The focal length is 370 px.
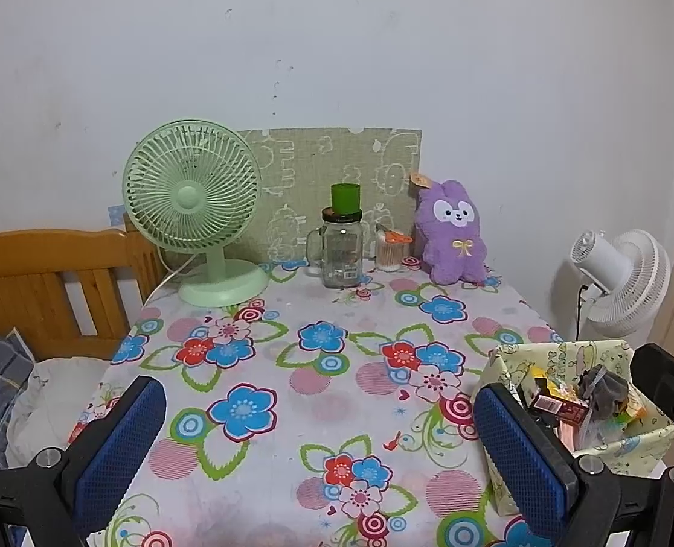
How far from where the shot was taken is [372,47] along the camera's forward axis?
2.114ft

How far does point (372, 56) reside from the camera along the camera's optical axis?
653 mm

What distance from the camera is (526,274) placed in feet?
2.989

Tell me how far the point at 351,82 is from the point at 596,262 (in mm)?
682

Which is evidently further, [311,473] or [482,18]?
[482,18]

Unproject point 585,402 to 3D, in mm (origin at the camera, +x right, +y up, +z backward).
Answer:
(269, -138, -317)

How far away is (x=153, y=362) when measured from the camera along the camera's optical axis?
484 mm

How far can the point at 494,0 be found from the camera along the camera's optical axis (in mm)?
609

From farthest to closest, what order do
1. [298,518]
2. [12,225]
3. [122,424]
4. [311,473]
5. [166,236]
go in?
[12,225], [166,236], [311,473], [298,518], [122,424]

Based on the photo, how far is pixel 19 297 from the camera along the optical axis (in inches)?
28.20

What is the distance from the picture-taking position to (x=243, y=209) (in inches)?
21.83

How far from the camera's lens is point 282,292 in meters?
0.687

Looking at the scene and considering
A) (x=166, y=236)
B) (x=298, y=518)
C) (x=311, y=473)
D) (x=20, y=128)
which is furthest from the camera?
(x=20, y=128)

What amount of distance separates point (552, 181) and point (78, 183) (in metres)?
1.131

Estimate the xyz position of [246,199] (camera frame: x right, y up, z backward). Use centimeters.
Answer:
(-13.7, 11.3, -54.9)

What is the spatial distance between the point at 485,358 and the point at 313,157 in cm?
50.2

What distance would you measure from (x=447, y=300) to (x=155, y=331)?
0.511 m

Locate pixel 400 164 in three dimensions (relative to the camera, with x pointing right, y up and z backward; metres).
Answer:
(0.137, 0.230, -0.758)

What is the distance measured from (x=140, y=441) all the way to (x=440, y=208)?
0.712m

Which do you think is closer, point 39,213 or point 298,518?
point 298,518

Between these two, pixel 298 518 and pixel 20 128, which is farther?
pixel 20 128

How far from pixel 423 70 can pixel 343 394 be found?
639 millimetres

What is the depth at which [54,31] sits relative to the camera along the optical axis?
50.6 centimetres
